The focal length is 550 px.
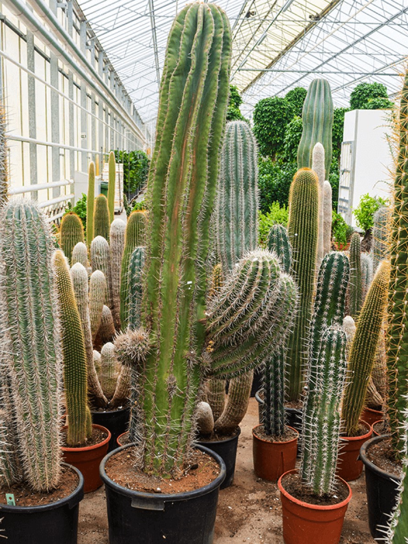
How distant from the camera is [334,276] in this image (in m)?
2.93

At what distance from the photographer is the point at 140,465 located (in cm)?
247

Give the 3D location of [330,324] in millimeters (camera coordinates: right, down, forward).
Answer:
(671, 277, 2916)

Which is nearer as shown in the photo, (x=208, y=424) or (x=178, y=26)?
(x=178, y=26)

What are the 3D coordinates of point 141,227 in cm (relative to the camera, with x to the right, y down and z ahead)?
(-48, -34, 420)

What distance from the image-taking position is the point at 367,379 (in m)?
3.40

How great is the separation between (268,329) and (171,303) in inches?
16.8

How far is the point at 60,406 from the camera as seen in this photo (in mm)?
2461

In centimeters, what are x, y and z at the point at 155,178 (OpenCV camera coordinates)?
(-21, -39, 231)

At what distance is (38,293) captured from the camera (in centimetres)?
223

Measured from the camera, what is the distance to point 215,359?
2406 mm

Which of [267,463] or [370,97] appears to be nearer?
[267,463]

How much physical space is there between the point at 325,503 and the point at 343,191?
41.7ft

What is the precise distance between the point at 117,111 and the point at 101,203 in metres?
11.5

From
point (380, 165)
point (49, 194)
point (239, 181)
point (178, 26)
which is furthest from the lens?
point (380, 165)

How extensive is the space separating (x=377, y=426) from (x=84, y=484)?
1.86 meters

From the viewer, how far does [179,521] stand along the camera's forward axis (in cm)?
226

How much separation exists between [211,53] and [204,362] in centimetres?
130

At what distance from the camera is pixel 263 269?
7.26ft

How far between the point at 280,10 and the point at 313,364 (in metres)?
17.2

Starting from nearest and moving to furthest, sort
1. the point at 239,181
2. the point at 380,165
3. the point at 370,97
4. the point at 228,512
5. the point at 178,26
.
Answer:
the point at 178,26, the point at 228,512, the point at 239,181, the point at 380,165, the point at 370,97

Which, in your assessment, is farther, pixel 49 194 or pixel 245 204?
pixel 49 194

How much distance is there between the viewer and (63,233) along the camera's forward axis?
4.94 meters
